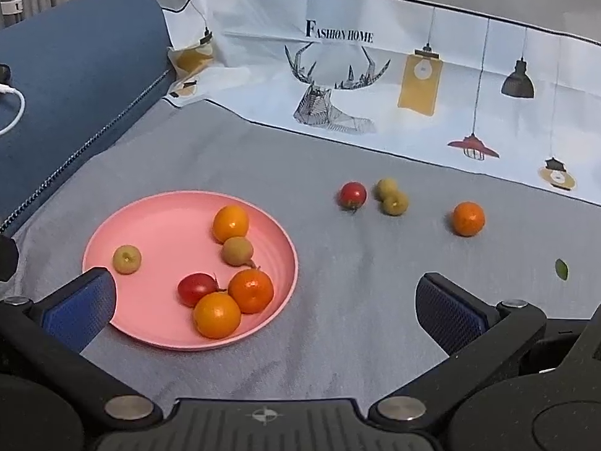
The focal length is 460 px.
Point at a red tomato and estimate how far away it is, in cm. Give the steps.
Position in the image: (197, 289)
Opposite edges: (178, 299), (212, 276)
Span in the image = √((212 - 178)² + (299 - 276)²) = 41 px
True span ≈ 3.6 cm
Depth = focal length × true span / span in the image = 460 × 3.6 / 41 = 40.4 cm
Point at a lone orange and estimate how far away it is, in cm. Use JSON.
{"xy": [467, 218], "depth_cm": 47.5}
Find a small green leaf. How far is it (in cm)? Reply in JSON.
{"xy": [562, 269], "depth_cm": 43.4}
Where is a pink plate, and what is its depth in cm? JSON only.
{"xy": [154, 231], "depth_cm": 46.1}
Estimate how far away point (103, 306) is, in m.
0.120
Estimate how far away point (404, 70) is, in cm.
71.5
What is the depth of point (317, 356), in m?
0.356
